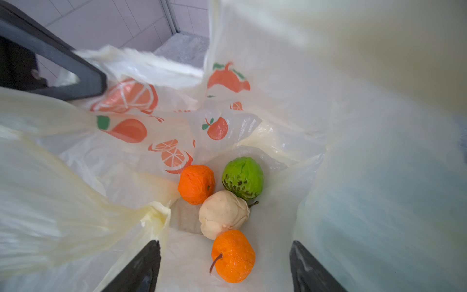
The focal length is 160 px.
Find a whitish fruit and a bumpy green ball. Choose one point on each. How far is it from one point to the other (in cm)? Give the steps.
Whitish fruit: at (224, 217), depth ≈ 24.2 cm
Bumpy green ball: at (243, 177), depth ≈ 26.3 cm
Offset in the image plane ≈ 6.0 cm
Depth offset = 26.3 - 24.2 = 2.1 cm
Total distance = √(offset in the image plane² + depth offset²) = √(6.0² + 2.1²) = 6.4 cm
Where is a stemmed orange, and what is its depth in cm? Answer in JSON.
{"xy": [233, 255], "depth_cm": 21.0}
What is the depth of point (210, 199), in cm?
26.3
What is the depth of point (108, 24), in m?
0.550
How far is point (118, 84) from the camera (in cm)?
11.9
